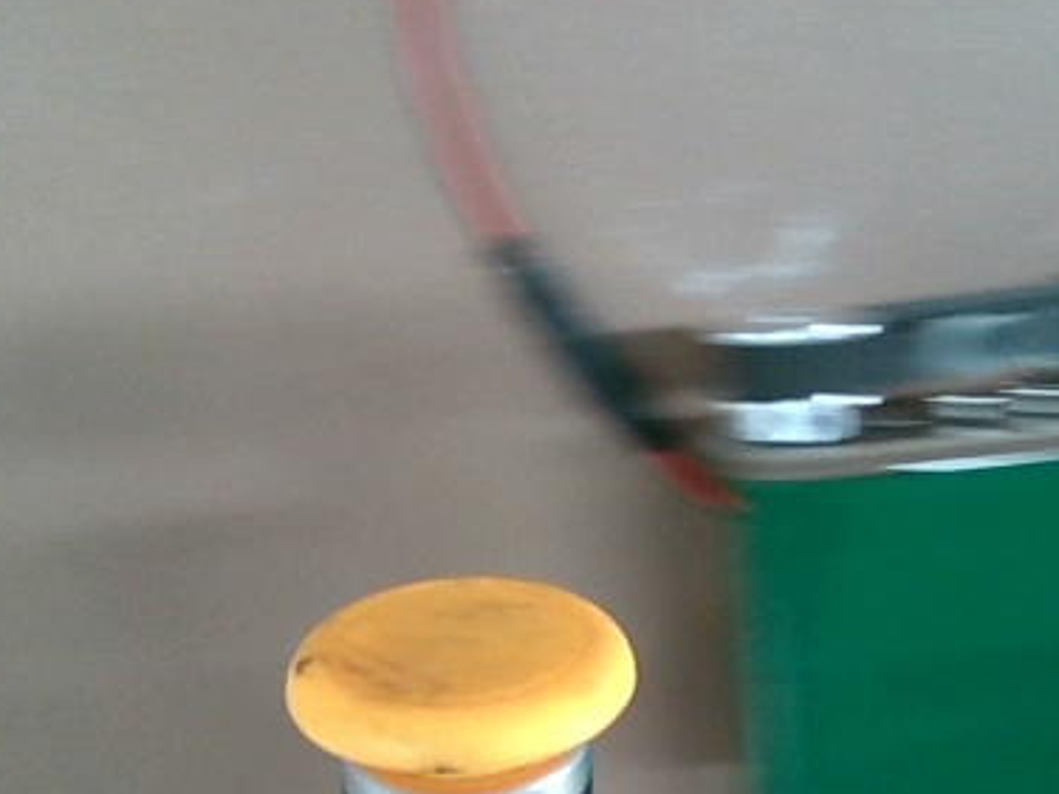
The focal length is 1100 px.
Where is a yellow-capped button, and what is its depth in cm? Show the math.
Location: (464, 682)
Opposite edges: (286, 688), (631, 688)
Size in the image = 631 - 286 = 345 px
Real size: about 3.8 cm
Distance from the camera = focal length * real size / size in the image = 1100 * 3.8 / 345 = 12.1 cm
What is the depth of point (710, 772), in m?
0.296
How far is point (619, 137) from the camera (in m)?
0.240
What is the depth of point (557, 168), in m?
0.241
